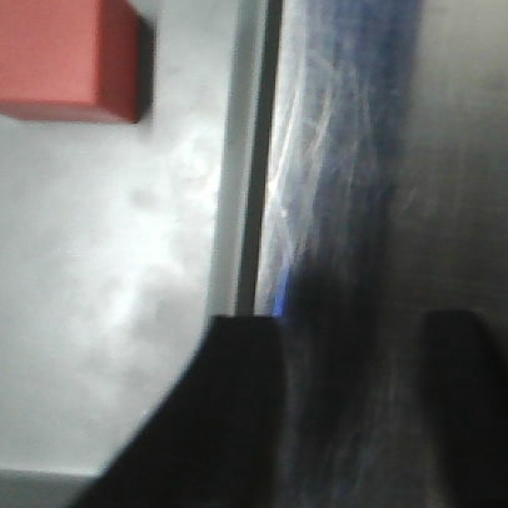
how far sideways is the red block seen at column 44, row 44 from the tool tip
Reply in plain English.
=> It comes to 69 mm to the left.
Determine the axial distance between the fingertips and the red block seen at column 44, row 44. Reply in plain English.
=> 45 mm.
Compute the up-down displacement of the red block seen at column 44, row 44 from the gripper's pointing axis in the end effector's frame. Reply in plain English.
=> Move 50 mm up.
